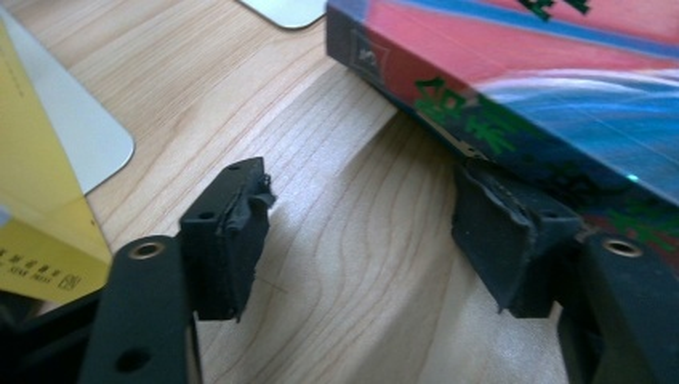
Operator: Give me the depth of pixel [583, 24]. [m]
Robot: 0.078 meters.
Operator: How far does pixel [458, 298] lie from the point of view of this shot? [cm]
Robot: 9.7 centimeters.
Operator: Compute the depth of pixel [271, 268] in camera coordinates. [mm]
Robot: 101 millimeters.
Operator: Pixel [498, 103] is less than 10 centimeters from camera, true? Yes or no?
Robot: Yes.
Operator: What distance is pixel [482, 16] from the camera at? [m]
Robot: 0.079 meters.
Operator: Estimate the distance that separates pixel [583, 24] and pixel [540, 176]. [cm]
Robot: 3.9 centimeters.
